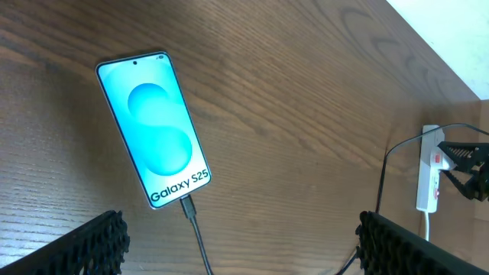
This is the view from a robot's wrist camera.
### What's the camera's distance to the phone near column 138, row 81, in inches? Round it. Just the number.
9

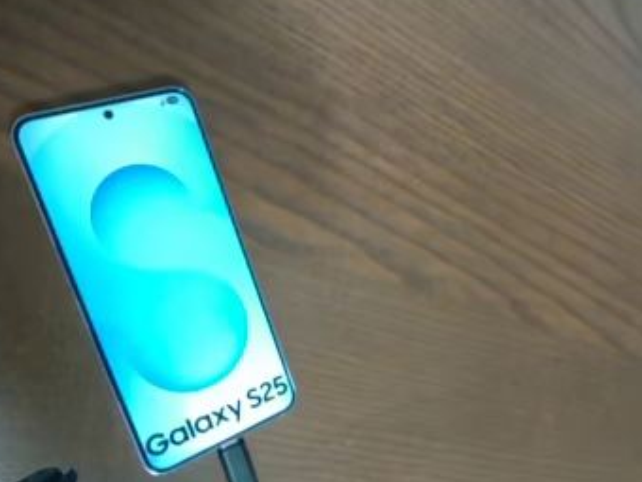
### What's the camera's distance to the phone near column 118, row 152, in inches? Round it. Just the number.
9

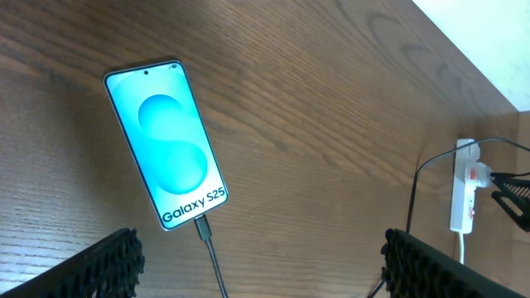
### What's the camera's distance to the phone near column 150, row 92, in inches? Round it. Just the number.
9

